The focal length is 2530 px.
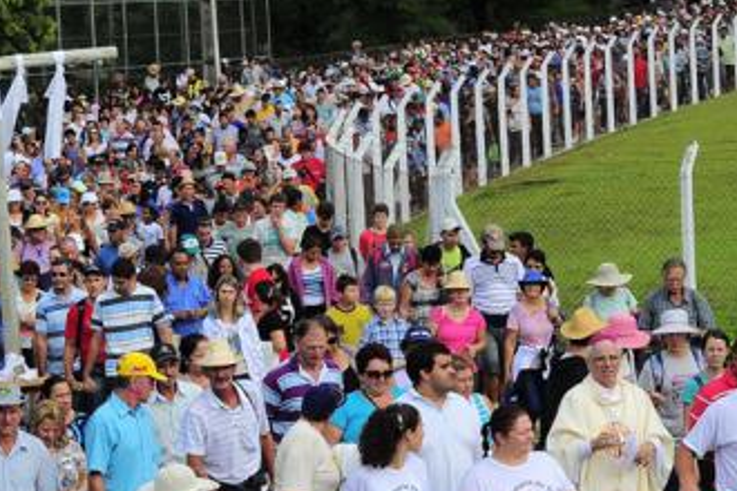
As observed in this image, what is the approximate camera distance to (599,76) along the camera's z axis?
38254 millimetres

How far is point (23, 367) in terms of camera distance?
50.7ft

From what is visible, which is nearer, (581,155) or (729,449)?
(729,449)

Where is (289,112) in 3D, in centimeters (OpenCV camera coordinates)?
(-110, -184, 3520)

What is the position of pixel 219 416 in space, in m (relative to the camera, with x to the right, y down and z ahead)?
(-0.77, 0.89, 13.21)

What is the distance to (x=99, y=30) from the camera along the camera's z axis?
54.5 metres

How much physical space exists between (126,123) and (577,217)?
30.9 feet

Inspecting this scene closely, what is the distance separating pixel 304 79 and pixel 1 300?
2448 cm

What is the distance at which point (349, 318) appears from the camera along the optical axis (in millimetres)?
17972

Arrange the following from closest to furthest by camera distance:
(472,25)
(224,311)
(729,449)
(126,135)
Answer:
(729,449), (224,311), (126,135), (472,25)

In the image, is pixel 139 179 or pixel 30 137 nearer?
pixel 139 179

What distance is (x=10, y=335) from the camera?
58.2ft

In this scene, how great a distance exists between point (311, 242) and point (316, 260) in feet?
0.49

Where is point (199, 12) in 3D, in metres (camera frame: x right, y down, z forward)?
(-3.72, -5.15, 56.12)

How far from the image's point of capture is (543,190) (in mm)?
30865

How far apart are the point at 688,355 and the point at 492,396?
8.19 ft

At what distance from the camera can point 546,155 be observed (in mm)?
34505

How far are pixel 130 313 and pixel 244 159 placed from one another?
1286cm

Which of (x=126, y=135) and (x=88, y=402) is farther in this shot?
(x=126, y=135)

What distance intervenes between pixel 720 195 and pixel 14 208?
8.86 m

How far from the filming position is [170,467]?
1014cm

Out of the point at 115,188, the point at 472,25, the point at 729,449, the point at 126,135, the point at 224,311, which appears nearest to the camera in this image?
the point at 729,449

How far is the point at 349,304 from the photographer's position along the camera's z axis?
18.0 metres
